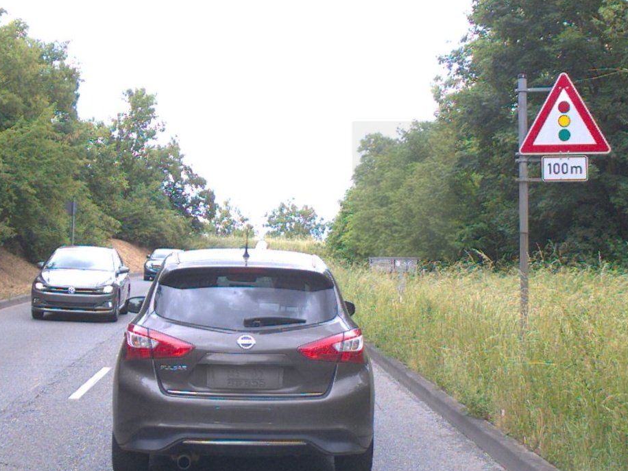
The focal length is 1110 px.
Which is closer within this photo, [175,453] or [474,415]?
[175,453]

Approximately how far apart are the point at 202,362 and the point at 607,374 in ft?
8.71

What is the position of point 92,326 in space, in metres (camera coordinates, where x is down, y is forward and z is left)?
(1.64, 20.70, 4.16)

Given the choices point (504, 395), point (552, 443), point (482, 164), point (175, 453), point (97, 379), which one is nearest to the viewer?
point (175, 453)

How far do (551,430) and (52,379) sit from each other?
6.95m

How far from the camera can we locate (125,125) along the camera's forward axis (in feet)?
251

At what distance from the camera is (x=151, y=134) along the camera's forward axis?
7905 cm

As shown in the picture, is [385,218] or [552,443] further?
[385,218]

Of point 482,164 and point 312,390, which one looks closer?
point 312,390

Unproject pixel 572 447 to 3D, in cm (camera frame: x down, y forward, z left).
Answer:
(135, 746, -173)

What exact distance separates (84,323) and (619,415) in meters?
15.8

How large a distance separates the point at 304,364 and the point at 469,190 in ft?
93.5

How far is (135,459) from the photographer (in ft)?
23.6

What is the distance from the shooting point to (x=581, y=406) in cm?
747

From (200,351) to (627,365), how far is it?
8.86 feet

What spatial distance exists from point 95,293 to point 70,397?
37.5 ft

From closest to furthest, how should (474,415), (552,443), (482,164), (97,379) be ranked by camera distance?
(552,443) → (474,415) → (97,379) → (482,164)

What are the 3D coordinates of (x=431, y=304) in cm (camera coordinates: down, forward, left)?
(90, 1526, -161)

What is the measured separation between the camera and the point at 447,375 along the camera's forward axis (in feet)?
38.7

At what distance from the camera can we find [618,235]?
1416 inches

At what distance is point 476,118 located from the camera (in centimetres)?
3253

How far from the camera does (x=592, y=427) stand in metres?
7.15

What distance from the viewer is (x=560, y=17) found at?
113ft
